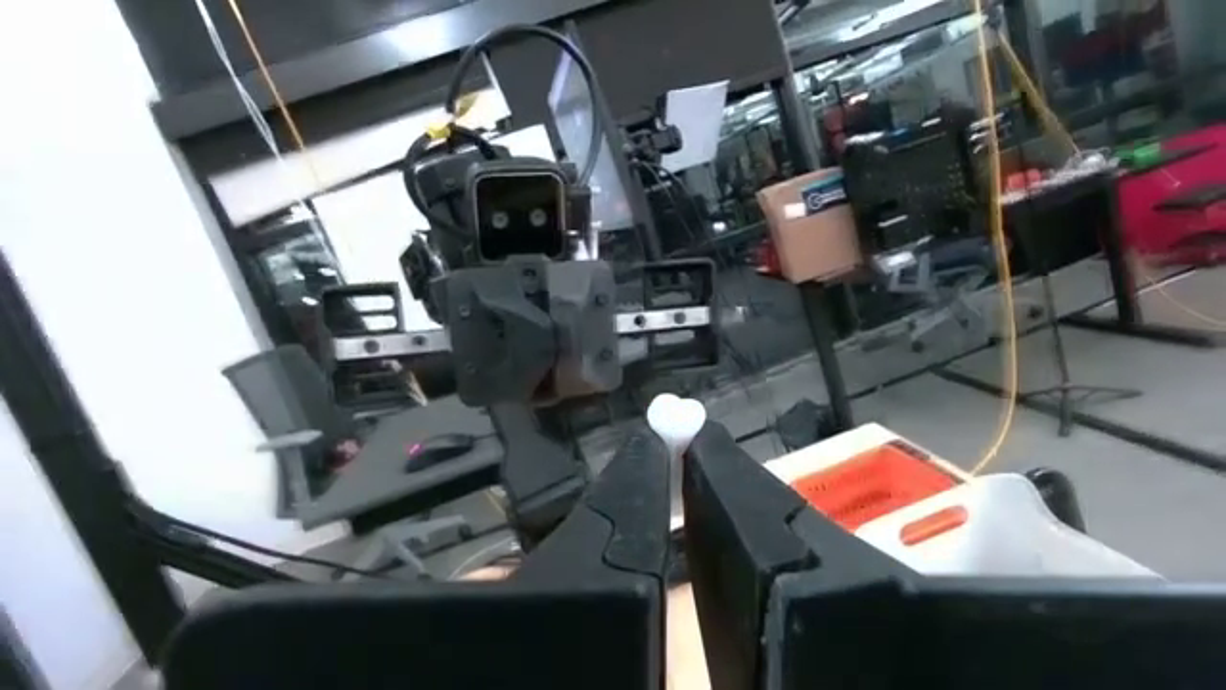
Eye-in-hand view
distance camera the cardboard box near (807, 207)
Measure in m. About 2.225 meters
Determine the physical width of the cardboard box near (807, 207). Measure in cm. About 28.5 centimeters
